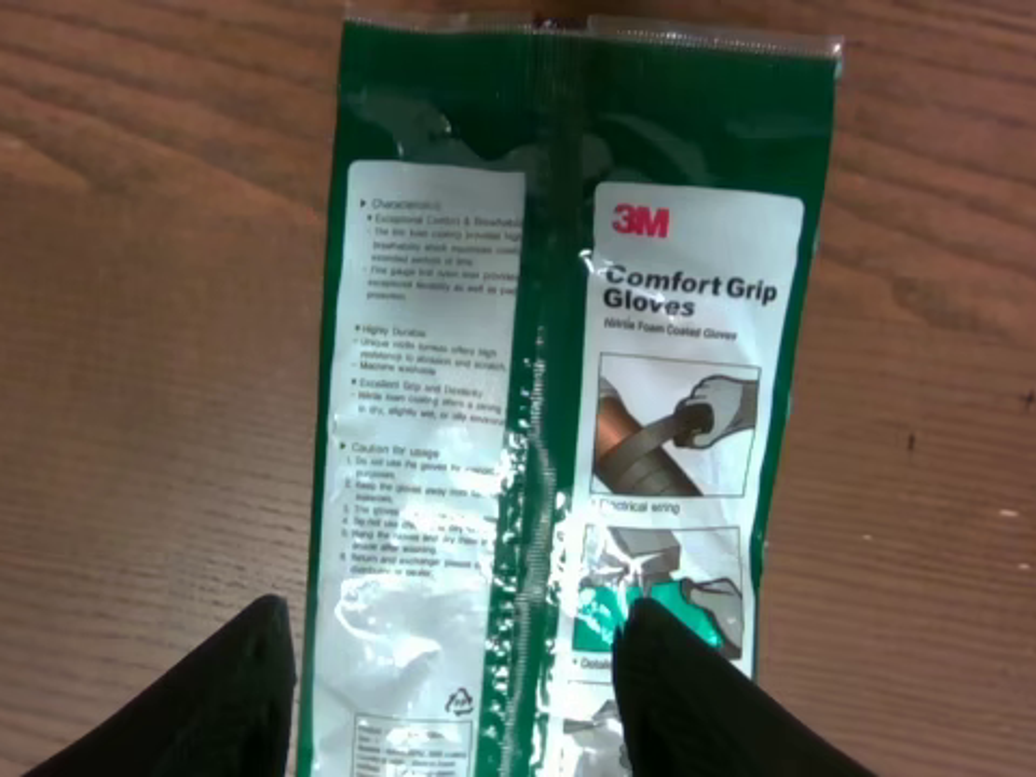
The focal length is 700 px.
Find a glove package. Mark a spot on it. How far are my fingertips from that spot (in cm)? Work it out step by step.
Where the fingertips would meet: at (442, 637), depth: about 9.5 cm
Glove package: at (581, 160), depth: about 19.0 cm
Forward = object depth - fingertip depth = 19.0 - 9.5 = 9.5 cm
Right of the fingertips: about 3.7 cm
Down from the fingertips: about -9.6 cm
Total distance = sqrt(forward^2 + right^2 + down^2) = sqrt(9.5^2 + 3.7^2 + (-9.6)^2) = 14.0 cm
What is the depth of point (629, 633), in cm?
8.9
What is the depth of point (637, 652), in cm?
8.5
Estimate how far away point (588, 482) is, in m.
0.193
